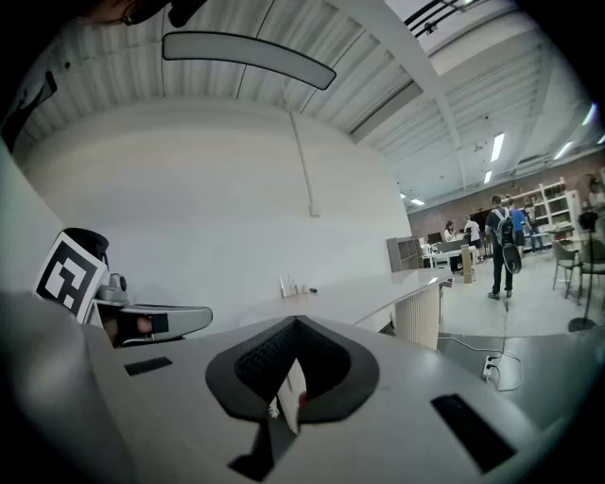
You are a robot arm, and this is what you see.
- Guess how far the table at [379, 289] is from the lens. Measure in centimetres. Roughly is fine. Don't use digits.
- Sixty-six centimetres.
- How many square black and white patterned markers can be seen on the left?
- One
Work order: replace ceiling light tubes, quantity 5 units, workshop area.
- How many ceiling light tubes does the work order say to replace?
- 5 units
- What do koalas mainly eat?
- Koalas mainly eat eucalyptus leaves.
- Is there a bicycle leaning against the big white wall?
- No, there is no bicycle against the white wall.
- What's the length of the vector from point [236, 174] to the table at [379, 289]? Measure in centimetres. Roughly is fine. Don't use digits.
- One hundred eight centimetres.
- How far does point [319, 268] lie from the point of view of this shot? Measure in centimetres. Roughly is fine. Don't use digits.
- One hundred centimetres.
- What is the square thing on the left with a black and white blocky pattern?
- A printed fiducial marker
